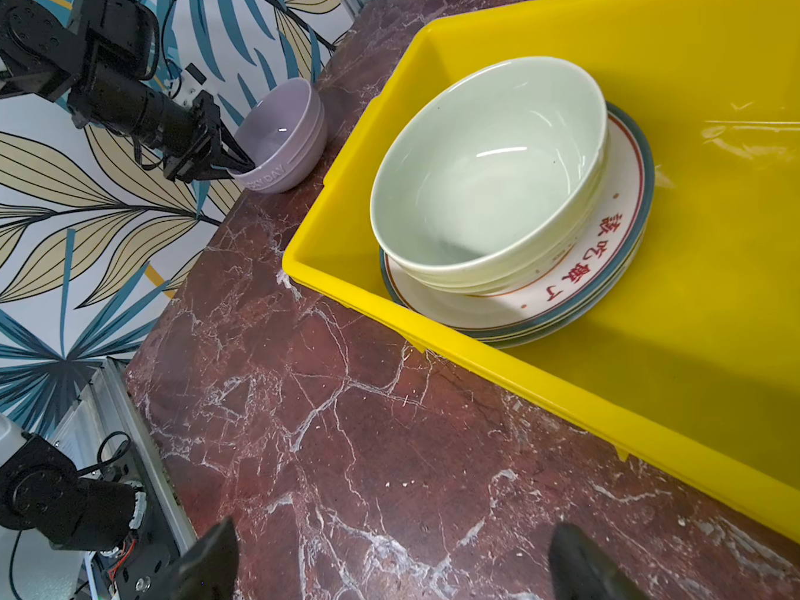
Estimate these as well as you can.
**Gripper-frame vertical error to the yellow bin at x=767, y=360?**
down 2.8 cm

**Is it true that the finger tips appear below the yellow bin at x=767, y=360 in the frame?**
yes

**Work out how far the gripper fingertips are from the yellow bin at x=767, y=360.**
23.4 cm

